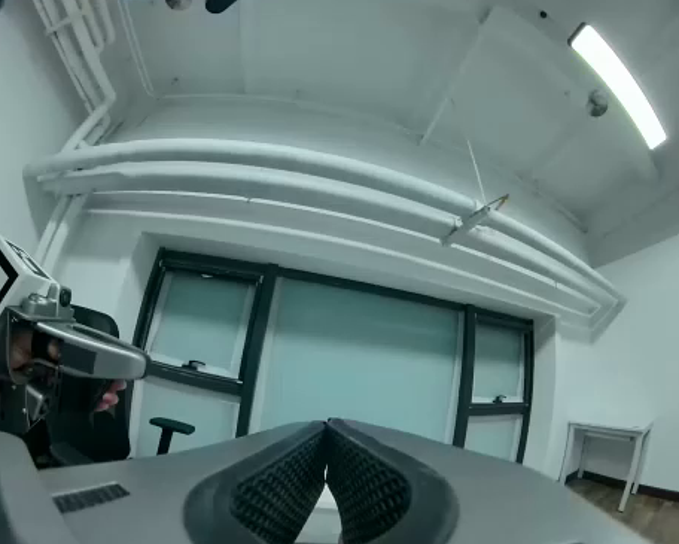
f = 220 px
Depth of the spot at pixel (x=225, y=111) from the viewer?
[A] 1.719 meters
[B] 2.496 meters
A
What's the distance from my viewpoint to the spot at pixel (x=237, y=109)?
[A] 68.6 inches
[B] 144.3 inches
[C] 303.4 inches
A
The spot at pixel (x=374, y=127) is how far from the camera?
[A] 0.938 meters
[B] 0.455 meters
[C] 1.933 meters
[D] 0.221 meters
C
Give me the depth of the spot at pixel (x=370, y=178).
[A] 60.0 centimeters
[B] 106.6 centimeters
B
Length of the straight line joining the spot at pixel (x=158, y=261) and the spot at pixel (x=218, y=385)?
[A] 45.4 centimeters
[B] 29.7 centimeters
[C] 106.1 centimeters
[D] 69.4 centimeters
C
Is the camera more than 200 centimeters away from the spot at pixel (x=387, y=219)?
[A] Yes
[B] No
B
